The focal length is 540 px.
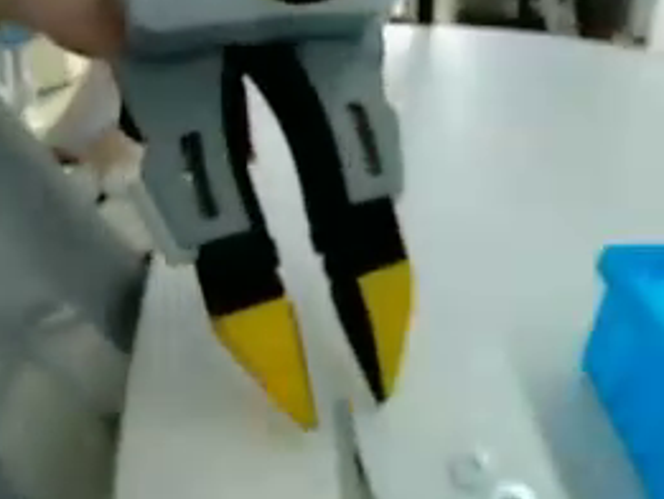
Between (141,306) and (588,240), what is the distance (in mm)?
236

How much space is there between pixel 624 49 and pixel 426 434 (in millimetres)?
777

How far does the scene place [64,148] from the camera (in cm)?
89.5

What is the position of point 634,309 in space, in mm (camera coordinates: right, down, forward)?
(101, 15, 161)

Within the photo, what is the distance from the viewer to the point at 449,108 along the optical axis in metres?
0.437

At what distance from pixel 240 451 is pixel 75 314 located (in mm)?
111

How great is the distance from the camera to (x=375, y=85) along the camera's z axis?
0.176m

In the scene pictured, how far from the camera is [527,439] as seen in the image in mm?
176

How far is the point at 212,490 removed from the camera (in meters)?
0.167

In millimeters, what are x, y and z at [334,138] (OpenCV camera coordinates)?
(0, -36, 171)

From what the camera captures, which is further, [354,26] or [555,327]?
[555,327]

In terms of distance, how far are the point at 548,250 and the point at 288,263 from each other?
0.134m

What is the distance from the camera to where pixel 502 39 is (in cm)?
66.9

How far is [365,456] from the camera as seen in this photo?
17.5cm

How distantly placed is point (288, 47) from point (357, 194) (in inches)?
2.15

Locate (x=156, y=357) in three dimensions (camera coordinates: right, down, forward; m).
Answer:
(-0.075, 0.043, 0.219)

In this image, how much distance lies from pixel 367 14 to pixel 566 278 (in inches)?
6.54

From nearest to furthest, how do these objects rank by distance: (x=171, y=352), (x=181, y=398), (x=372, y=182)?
1. (x=372, y=182)
2. (x=181, y=398)
3. (x=171, y=352)

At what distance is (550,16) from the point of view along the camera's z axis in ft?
6.717

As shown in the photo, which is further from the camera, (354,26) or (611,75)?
(611,75)

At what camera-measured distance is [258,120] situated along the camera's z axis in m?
0.425

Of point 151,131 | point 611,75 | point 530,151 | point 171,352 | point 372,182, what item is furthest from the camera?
point 611,75

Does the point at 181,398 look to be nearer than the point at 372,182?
No
